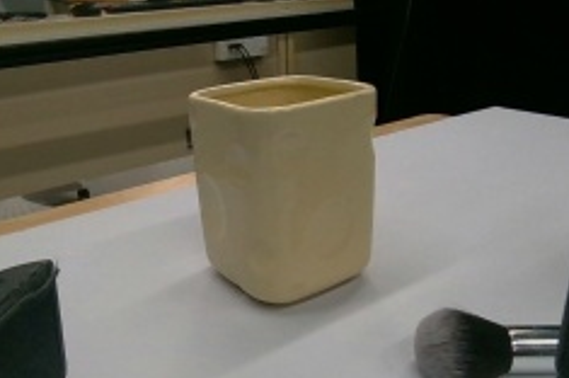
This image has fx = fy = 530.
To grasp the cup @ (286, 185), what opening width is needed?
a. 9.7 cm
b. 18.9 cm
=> a
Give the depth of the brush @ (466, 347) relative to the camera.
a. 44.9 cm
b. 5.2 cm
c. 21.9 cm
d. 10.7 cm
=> c
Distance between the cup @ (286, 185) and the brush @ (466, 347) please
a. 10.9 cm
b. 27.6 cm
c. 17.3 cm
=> a
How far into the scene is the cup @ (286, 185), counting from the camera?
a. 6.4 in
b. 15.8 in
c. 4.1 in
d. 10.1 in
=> d
